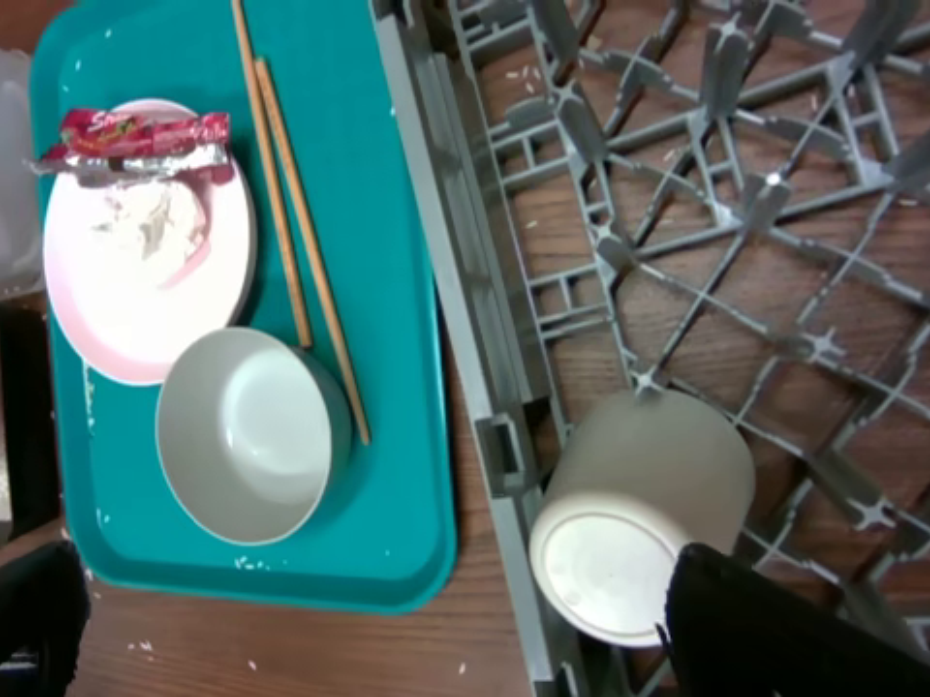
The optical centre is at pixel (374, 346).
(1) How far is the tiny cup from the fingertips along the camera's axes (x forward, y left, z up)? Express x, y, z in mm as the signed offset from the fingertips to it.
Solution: [99, -83, -17]
